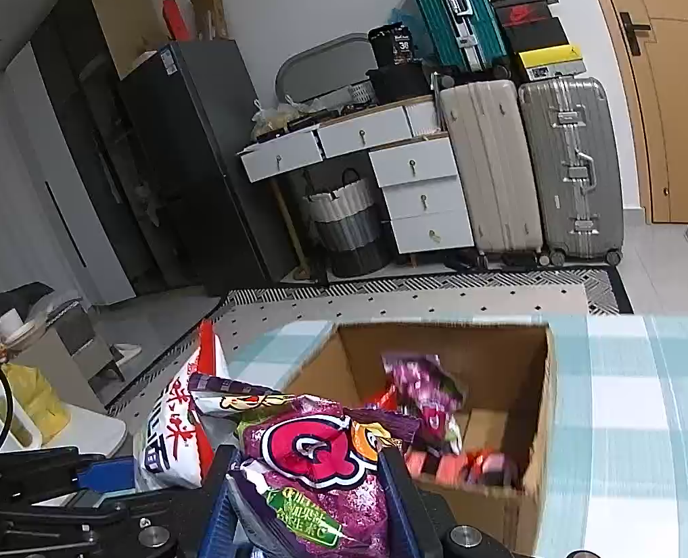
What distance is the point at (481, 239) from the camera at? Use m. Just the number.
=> 1.69
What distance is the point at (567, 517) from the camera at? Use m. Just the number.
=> 0.23
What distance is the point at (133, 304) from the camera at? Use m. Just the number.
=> 2.91
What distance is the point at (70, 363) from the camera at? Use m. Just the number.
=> 1.12
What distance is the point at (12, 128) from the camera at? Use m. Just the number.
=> 2.41
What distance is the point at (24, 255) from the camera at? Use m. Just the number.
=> 2.59
